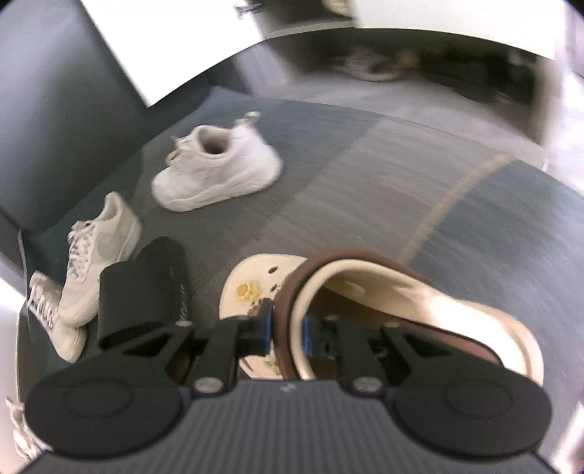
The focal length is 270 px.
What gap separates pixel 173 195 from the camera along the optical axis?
0.48 meters

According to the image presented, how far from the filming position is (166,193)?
1.596ft

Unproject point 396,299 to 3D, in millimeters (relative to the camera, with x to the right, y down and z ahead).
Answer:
(58, 31, 139)

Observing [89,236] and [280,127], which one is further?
[280,127]

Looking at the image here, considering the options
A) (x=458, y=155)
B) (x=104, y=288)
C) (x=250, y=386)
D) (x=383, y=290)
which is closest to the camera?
(x=250, y=386)

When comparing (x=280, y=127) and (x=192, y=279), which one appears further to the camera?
(x=280, y=127)

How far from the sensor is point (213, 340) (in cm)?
8.0

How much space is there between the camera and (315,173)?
0.43m

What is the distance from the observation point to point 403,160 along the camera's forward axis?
0.39 m

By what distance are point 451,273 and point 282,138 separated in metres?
0.42

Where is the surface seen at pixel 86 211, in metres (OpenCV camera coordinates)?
(-0.659, -0.100, 0.688)

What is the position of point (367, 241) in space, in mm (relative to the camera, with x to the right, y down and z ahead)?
(93, -2, 325)

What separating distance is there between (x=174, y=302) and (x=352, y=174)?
1.019ft

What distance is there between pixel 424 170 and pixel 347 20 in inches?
15.30

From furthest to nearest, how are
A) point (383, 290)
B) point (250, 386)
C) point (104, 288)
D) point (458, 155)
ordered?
point (458, 155) > point (104, 288) > point (383, 290) > point (250, 386)

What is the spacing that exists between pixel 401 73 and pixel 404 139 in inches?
13.45

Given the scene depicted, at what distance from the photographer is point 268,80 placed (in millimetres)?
759

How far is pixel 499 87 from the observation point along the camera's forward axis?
406 mm

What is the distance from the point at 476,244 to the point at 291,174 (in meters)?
0.31

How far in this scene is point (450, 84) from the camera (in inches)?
19.09

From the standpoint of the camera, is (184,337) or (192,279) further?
(192,279)

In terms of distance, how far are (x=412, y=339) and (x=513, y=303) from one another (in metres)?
0.24

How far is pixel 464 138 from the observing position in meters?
0.37
